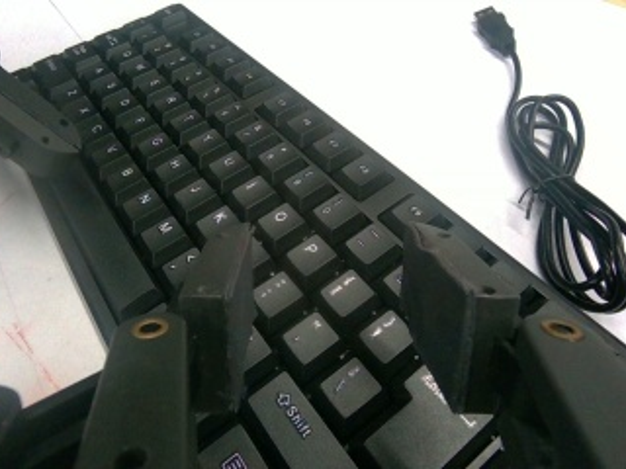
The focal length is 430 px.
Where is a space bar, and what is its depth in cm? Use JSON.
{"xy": [132, 294], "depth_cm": 14.7}
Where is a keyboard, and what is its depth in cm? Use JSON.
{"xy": [214, 151], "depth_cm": 18.5}
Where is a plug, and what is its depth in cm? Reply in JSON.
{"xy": [493, 28], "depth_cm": 25.6}
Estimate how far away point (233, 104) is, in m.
0.202
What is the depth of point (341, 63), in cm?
25.4
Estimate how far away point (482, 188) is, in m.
0.191
